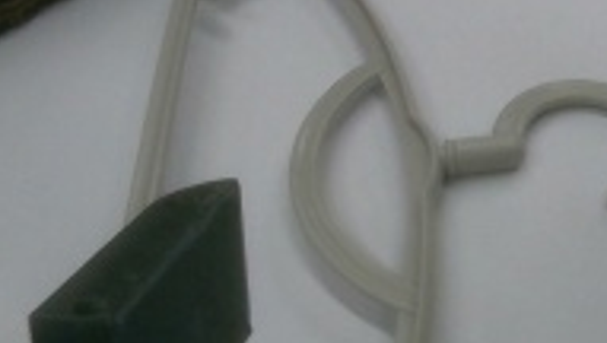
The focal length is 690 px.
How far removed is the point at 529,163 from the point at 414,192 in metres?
0.042

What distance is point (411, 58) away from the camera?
0.288 m

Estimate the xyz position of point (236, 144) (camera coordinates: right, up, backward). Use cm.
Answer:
(-2.4, 1.0, -27.6)

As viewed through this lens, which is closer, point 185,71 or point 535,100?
point 535,100

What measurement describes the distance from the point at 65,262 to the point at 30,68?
0.121m

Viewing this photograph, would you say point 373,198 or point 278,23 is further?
point 278,23

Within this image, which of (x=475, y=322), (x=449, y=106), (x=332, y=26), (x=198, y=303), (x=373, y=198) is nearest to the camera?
(x=198, y=303)

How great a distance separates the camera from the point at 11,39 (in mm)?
358

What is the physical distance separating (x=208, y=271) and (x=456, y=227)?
0.150 m

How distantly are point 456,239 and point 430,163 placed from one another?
3.0 cm

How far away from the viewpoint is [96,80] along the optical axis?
1.058ft

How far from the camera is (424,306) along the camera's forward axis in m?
0.203

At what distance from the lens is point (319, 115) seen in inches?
10.42

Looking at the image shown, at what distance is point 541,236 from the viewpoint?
215 mm

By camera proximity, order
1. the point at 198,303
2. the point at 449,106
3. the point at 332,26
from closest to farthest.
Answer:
the point at 198,303 < the point at 449,106 < the point at 332,26

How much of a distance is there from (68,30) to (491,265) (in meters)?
0.241

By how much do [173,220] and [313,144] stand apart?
0.169m

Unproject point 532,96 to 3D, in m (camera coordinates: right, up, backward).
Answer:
(0.086, 0.028, -0.250)

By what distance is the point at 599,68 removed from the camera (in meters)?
0.260

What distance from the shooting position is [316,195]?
24.3 cm

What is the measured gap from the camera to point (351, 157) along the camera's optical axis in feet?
0.844

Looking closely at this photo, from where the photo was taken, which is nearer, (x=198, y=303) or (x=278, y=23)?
(x=198, y=303)

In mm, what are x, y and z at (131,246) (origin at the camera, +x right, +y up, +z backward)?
(-19, -9, -84)
